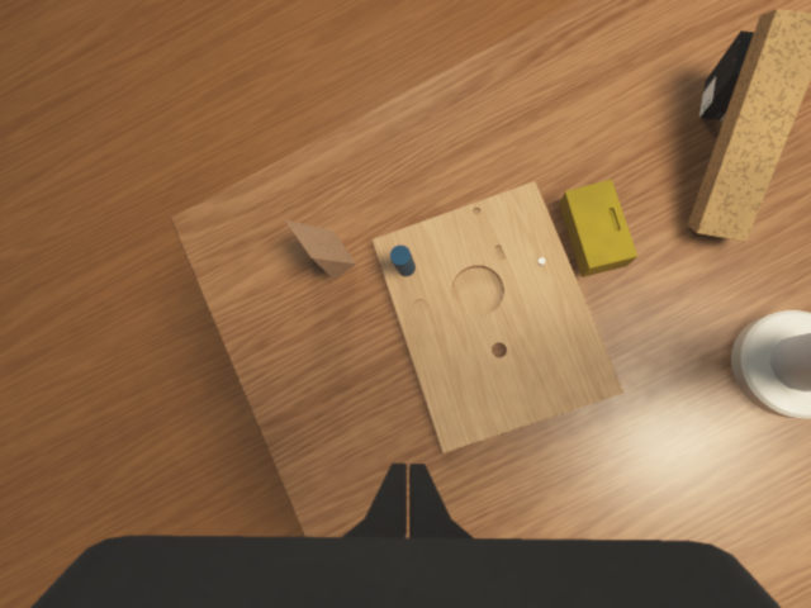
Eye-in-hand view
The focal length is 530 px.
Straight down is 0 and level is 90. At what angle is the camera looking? Roughly 13 degrees.
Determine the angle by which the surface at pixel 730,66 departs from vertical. Roughly 1 degree.
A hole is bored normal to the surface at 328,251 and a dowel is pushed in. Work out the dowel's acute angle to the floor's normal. Roughly 71 degrees.
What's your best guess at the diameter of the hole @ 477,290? Roughly 0.05m.
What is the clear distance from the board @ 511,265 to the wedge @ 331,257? Roughly 0.02m.
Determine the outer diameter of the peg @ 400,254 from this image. Roughly 0.02m.
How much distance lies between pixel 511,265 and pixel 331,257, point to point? Roughly 0.17m.
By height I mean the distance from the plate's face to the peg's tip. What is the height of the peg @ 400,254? Roughly 0.04m.
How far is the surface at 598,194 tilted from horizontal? Roughly 0 degrees.
